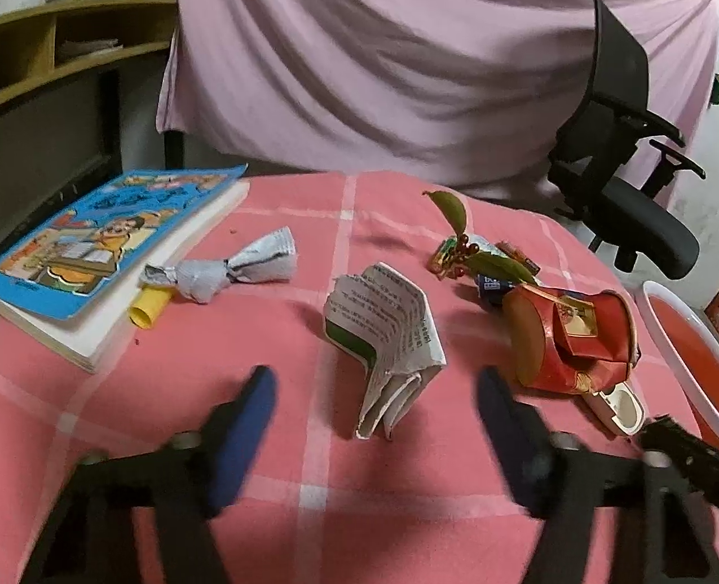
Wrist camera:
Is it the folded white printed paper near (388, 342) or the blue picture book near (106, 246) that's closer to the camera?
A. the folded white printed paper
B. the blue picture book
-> A
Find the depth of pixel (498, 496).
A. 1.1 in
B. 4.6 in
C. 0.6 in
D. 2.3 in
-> B
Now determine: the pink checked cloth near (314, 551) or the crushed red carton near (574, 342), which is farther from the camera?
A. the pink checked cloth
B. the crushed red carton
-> B
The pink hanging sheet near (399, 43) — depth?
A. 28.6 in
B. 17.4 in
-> A
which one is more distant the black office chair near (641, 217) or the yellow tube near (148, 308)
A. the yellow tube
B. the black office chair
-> B
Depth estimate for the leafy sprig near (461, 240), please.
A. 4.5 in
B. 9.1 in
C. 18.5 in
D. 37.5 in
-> B
